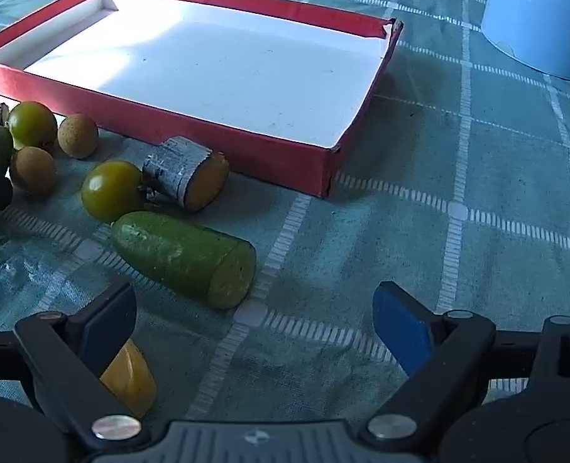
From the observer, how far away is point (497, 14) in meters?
0.427

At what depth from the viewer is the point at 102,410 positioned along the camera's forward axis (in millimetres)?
62

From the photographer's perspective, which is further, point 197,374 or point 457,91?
point 457,91

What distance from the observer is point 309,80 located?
34.6cm

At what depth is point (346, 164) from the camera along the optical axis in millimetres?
287

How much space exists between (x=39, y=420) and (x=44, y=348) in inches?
0.94

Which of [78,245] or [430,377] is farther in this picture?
[78,245]

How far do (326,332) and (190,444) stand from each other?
156 millimetres

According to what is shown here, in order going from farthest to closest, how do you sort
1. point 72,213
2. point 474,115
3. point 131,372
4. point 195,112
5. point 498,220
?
point 474,115 → point 195,112 → point 498,220 → point 72,213 → point 131,372

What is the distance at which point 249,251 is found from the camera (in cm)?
20.7

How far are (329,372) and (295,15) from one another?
311 mm

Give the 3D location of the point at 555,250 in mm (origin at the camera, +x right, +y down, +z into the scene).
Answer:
(162, 15, 250)

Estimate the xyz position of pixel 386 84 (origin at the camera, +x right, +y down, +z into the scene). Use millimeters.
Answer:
(82, -116, 357)

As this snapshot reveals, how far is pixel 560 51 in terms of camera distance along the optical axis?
1.279ft

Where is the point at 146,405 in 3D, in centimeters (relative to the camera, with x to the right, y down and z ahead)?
(-5.2, 6.9, 16.8)

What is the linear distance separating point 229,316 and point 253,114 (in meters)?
0.156

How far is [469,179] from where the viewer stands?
0.288 metres

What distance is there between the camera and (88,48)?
1.215ft

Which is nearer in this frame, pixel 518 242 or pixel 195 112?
pixel 518 242

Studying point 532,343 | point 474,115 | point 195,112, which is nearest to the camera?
point 532,343

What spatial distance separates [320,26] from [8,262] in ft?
1.016

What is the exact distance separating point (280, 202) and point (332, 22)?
0.201 metres

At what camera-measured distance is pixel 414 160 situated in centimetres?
29.3
